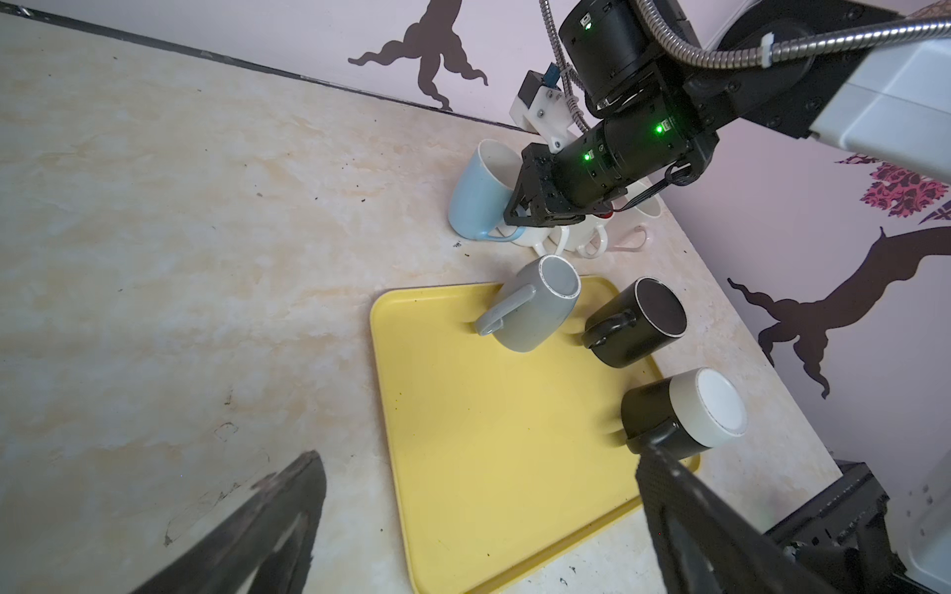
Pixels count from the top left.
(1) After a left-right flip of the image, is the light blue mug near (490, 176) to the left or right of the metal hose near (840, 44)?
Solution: right
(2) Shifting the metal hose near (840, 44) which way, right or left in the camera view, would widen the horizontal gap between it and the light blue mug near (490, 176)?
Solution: right
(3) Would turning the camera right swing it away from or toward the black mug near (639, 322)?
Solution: toward
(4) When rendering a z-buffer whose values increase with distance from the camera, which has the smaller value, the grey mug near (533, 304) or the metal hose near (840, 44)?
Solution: the metal hose
